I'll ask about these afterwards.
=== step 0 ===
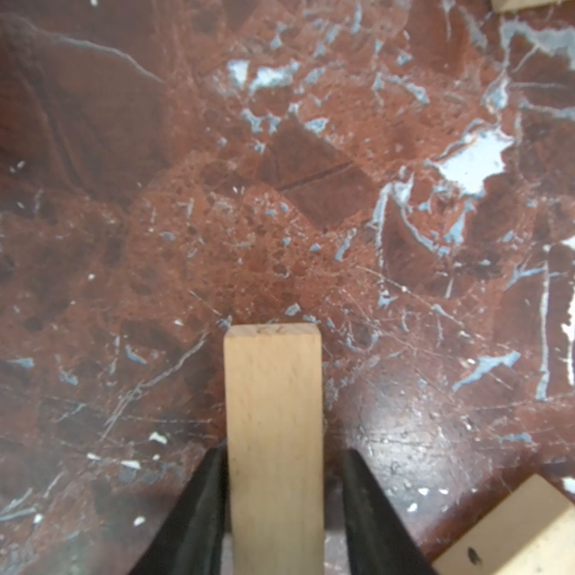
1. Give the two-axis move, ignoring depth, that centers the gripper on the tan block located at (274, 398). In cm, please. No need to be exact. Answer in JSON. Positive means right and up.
{"right_cm": 0, "up_cm": 3}
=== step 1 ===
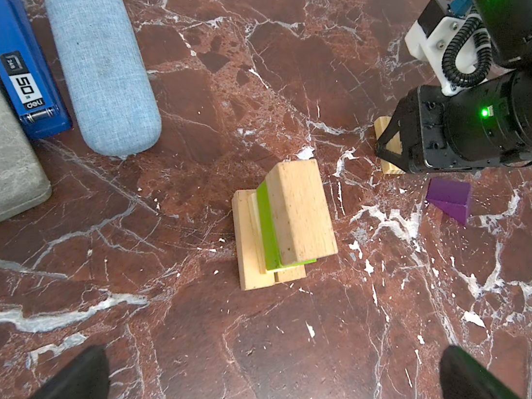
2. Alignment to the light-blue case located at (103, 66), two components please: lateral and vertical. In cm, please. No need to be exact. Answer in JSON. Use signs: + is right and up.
{"right_cm": -13, "up_cm": 5}
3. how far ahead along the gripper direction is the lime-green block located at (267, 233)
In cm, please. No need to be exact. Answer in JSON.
{"value_cm": 14}
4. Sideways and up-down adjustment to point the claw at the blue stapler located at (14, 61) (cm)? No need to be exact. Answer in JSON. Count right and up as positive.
{"right_cm": -19, "up_cm": 5}
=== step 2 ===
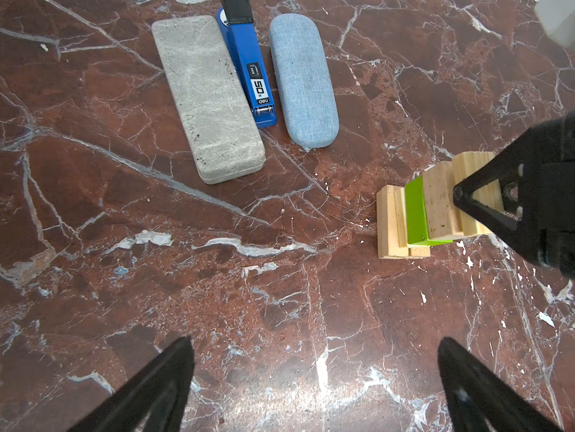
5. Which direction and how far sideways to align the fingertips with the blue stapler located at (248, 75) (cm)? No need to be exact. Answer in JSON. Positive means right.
{"right_cm": -7}
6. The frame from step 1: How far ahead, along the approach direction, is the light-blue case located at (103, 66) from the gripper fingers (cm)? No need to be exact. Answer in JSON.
{"value_cm": 21}
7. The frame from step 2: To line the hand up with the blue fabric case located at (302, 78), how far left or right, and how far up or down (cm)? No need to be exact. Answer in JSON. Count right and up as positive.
{"right_cm": -1, "up_cm": 9}
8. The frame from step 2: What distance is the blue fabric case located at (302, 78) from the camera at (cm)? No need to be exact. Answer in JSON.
{"value_cm": 27}
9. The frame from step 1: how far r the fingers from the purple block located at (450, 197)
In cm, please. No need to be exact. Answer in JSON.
{"value_cm": 33}
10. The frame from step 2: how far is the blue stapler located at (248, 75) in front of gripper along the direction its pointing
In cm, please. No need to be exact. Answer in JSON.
{"value_cm": 22}
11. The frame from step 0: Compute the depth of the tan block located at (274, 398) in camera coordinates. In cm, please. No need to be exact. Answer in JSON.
{"value_cm": 8}
